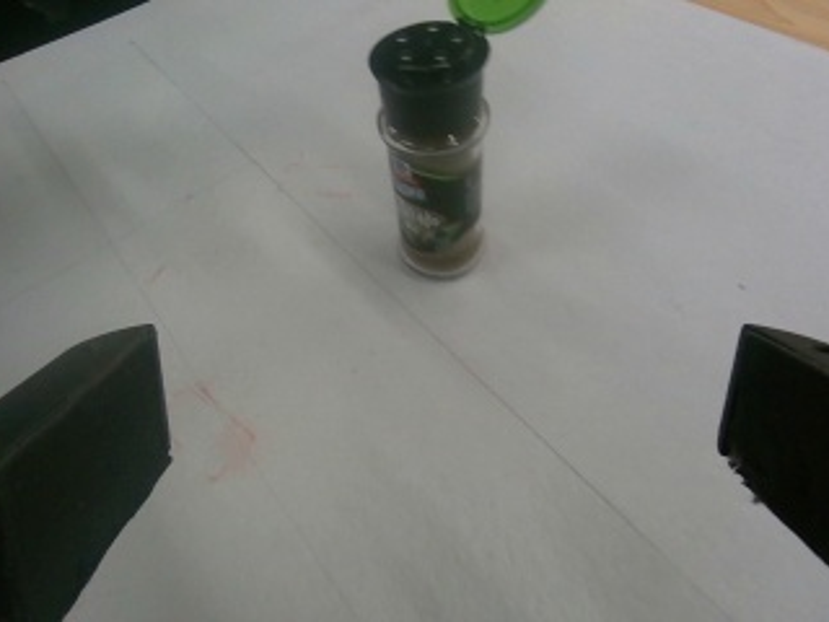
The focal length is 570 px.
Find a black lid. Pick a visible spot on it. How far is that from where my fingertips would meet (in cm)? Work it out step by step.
Where the fingertips would meet: at (434, 343), depth ≈ 11.2 cm
Black lid: at (426, 60), depth ≈ 18.3 cm
Ahead = object depth − fingertip depth = 18.3 − 11.2 = 7.1 cm
Right of the fingertips ≈ 0.3 cm
Down from the fingertips ≈ -8.8 cm
Straight-line distance = √(ahead² + right² + down²) = √(7.1² + 0.3² + (-8.8)²) = 11.3 cm
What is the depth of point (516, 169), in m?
0.300
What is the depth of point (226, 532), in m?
0.208
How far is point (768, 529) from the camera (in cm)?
18.7
